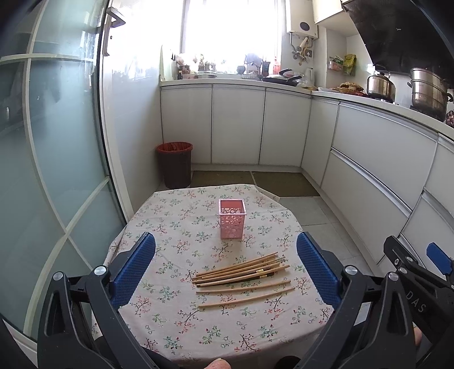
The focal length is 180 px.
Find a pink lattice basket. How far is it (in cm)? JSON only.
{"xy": [232, 215], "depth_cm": 48.1}
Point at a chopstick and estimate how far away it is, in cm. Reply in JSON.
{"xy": [271, 293], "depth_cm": 35.6}
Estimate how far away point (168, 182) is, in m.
1.237
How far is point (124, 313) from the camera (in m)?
0.274
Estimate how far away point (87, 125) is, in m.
0.336
